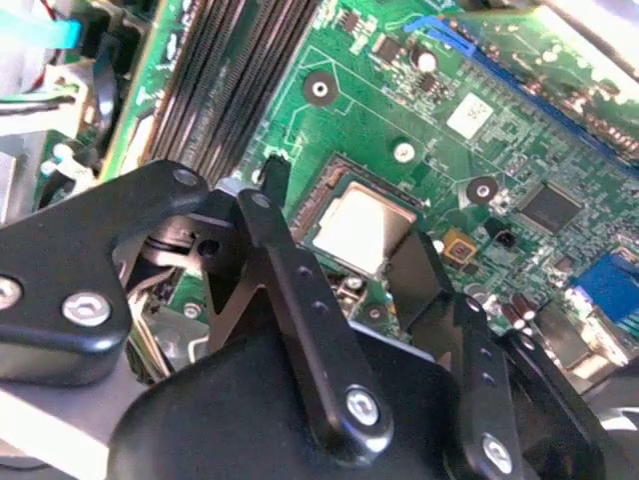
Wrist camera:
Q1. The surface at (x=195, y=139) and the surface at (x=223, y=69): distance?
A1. 0.028 meters.

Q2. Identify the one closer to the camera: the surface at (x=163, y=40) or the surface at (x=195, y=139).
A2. The surface at (x=163, y=40).

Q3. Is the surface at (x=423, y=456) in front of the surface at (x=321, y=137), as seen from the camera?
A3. Yes.

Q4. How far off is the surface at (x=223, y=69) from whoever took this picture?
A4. 0.133 meters.

